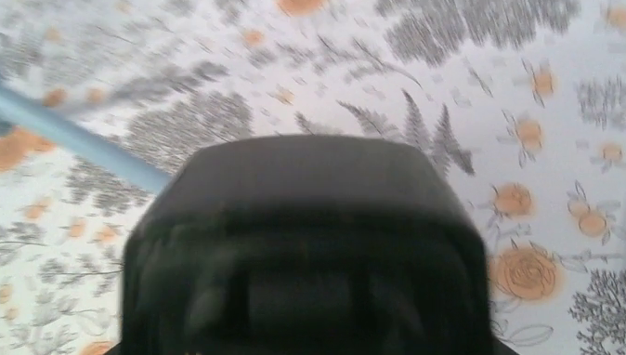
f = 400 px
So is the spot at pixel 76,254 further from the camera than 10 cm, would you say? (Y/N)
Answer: Y
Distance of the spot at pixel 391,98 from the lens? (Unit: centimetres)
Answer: It's 26.5 cm away.
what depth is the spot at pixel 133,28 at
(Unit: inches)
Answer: Depth: 14.1 in.
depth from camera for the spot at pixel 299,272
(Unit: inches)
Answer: Around 2.5 in.
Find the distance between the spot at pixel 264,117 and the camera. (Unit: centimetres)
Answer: It's 28.3 cm away.
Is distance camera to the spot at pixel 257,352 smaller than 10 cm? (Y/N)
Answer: Y
